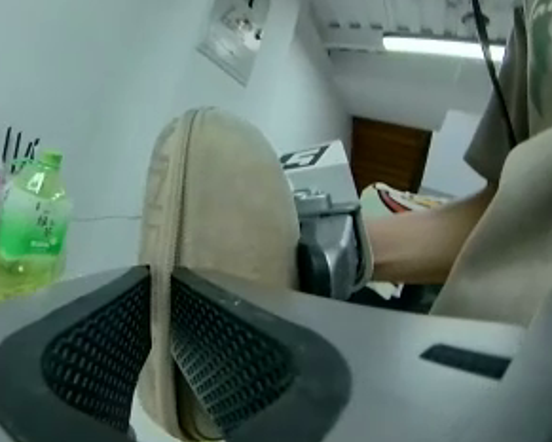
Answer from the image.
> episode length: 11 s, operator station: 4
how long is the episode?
11 s
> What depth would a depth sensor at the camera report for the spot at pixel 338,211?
20.9 centimeters
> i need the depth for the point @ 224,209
12.1 centimeters
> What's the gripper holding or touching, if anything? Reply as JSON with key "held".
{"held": "beige zippered case"}
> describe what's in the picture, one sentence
Two dark textured gripper fingers pinch a tan zip-up case indoors, with a bottle of greenish drink on the left and a person's arm on the right near a lit ceiling light.
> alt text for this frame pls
A wrist-camera view of black gripper jaws around a beige zippered case, with a green-tinted bottle off to the left.
